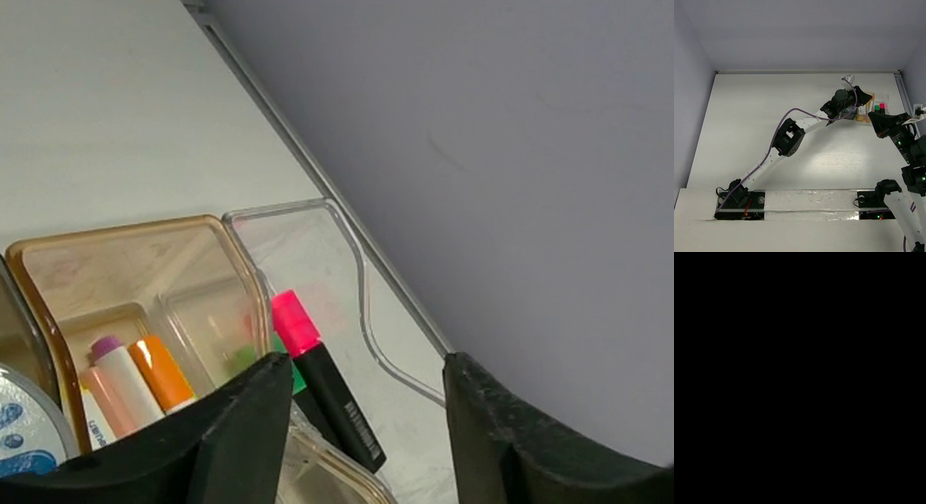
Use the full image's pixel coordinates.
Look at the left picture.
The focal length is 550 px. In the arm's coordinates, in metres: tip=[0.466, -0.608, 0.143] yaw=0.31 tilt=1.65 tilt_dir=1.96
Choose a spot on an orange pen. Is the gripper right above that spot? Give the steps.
Orange pen: pixel (162, 372)
Where the gripper would land: (150, 500)
Error right in the image ≈ -0.019 m (measured parallel to the ground, though from here the point appears right of the landing spot)
Error up in the image ≈ 0.041 m
Image right, in the arm's axes = (cos(yaw), sin(yaw)) = (cos(0.31), sin(0.31)) = (0.952, 0.305)
Image up, in the arm's axes = (-sin(yaw), cos(yaw)) = (-0.305, 0.952)
Move = error right * image right + error up * image up = -0.019 * (0.952, 0.305) + 0.041 * (-0.305, 0.952) = (-0.031, 0.033) m
New position = tip + move = (0.466, -0.608) + (-0.031, 0.033) = (0.435, -0.575) m
Distance to move = sqrt((-0.031)^2 + 0.033^2) = 0.045 m
Lined up (within 0.02 m)? 0.045 >= 0.02, so no
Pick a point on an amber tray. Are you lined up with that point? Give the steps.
Amber tray: pixel (106, 287)
Where the gripper would land: (150, 500)
Error right in the image ≈ -0.054 m
Error up in the image ≈ 0.057 m
Image right, in the arm's axes = (cos(yaw), sin(yaw)) = (cos(0.31), sin(0.31)) = (0.952, 0.305)
Image up, in the arm's axes = (-sin(yaw), cos(yaw)) = (-0.305, 0.952)
Move = error right * image right + error up * image up = -0.054 * (0.952, 0.305) + 0.057 * (-0.305, 0.952) = (-0.069, 0.038) m
New position = tip + move = (0.466, -0.608) + (-0.069, 0.038) = (0.397, -0.570) m
Distance to move = sqrt((-0.069)^2 + 0.038^2) = 0.079 m
Lined up (within 0.02 m)? 0.079 >= 0.02, so no
